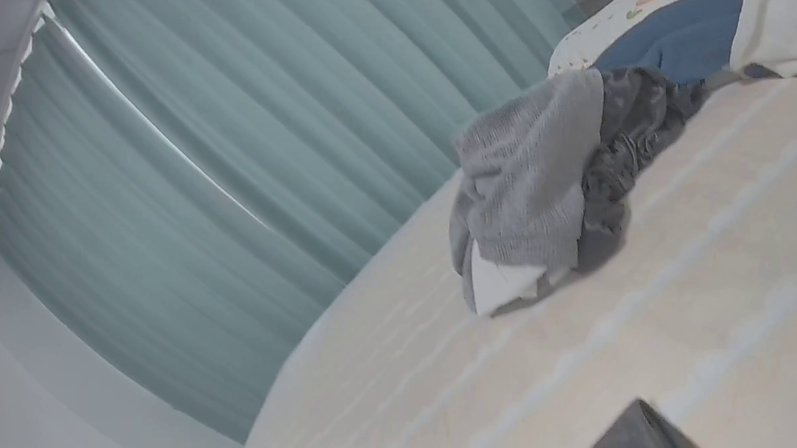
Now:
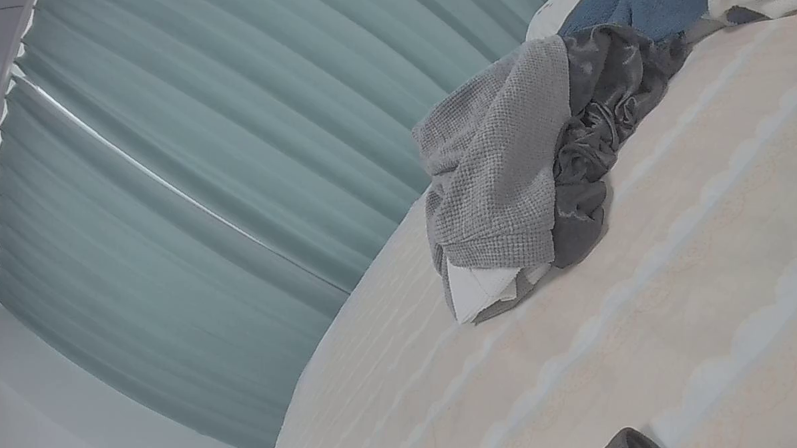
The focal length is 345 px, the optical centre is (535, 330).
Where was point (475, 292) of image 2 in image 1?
[499, 287]
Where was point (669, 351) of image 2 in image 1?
[676, 345]
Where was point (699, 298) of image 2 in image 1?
[702, 305]
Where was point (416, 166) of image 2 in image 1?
[420, 166]
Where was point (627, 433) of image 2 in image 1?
[640, 403]
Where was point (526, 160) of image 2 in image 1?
[561, 175]
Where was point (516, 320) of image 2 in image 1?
[534, 315]
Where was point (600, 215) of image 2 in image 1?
[618, 232]
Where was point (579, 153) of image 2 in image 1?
[605, 175]
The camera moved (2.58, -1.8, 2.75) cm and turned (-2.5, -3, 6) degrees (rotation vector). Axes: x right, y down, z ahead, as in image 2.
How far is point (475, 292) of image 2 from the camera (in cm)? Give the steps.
In image 1: (499, 287)
Lens distortion: small
With the camera's turn undone = (499, 287) rotated by (2.5, 3, -6) degrees = (512, 275)
Shift in x = 512 - 475 = 37 px
Pixels from centre = 512 - 535 = -23 px
Depth = (focal length * move right - pixels from centre * move ahead) / shift = (345 * 2.58 - (-23) * 2.75) / 37 = (890.1 - (-63.25)) / 37 = 953.35 / 37 = 25.8 cm
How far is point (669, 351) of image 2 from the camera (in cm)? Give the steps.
In image 1: (676, 345)
Lens distortion: small
With the camera's turn undone = (676, 345) rotated by (2.5, 3, -6) degrees = (698, 314)
Shift in y = 314 - 351 = -37 px
Pixels from centre = 314 - 330 = -16 px
Depth = (focal length * move down - pixels from centre * move ahead) / shift = (345 * (-1.8) - (-16) * 2.75) / (-37) = (-621 - (-44)) / (-37) = -577 / (-37) = 15.6 cm
